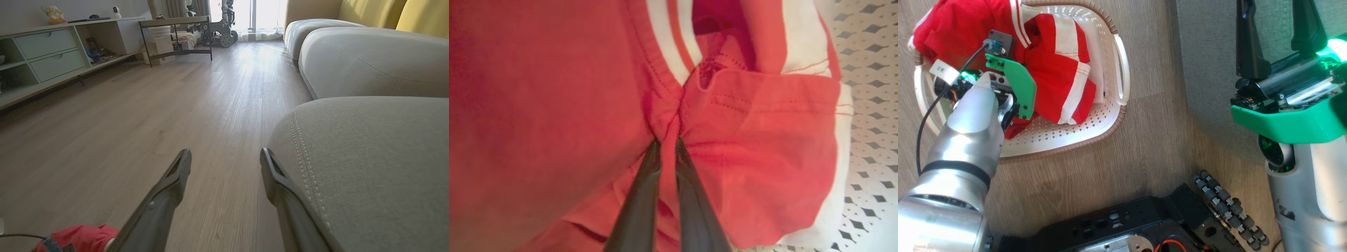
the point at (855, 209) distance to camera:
5.1 in
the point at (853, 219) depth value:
5.0 in
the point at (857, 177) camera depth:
5.3 in
